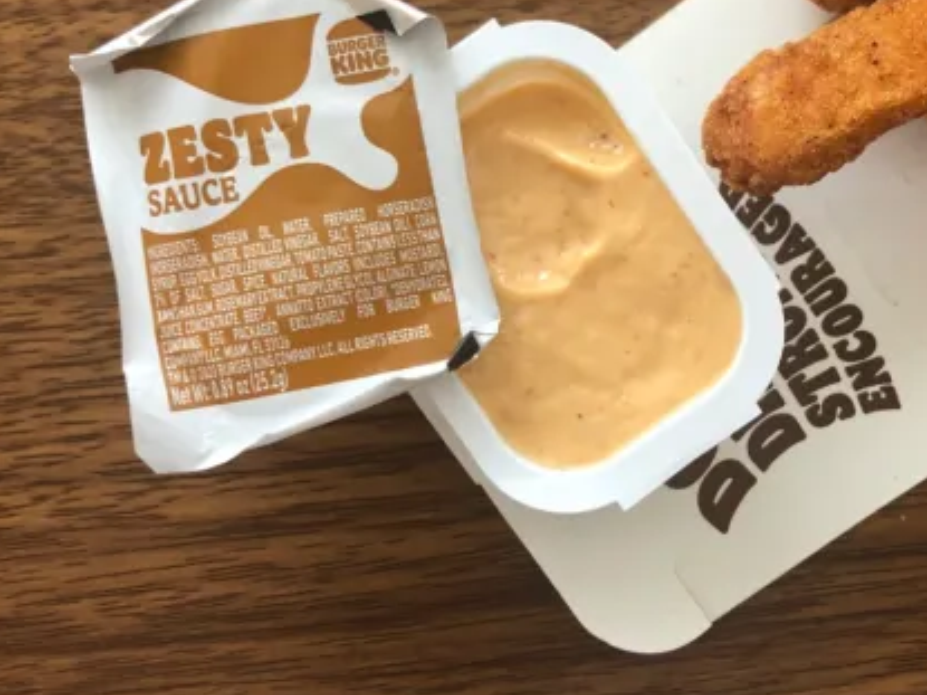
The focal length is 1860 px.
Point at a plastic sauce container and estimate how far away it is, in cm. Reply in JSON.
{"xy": [597, 282], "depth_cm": 24.0}
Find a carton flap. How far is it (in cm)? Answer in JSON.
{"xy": [845, 347], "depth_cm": 25.5}
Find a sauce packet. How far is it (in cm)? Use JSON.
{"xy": [282, 208], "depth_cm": 23.2}
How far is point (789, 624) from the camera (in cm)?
25.9
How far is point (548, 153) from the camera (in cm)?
24.2
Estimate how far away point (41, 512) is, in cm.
25.9
